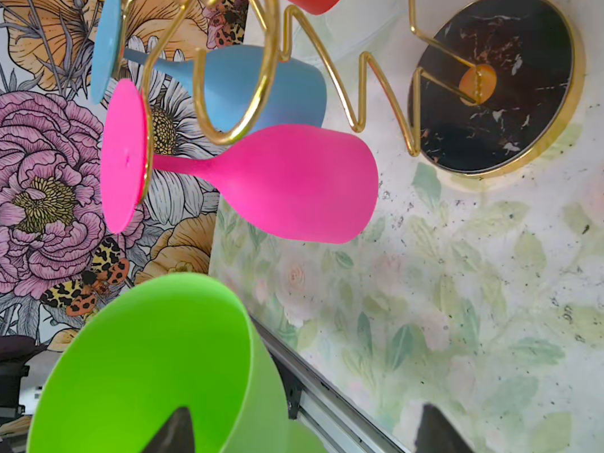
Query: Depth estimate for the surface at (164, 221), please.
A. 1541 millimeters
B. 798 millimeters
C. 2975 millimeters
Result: B.
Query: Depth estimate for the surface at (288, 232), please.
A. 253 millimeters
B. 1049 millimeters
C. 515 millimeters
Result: A.
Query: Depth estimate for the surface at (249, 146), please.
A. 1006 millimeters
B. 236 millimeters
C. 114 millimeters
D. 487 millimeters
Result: B.
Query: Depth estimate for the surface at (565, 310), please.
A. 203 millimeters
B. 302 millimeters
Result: B.
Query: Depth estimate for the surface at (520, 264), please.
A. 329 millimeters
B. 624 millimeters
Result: A.
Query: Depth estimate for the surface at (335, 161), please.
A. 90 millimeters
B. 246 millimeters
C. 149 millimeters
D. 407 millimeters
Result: B.
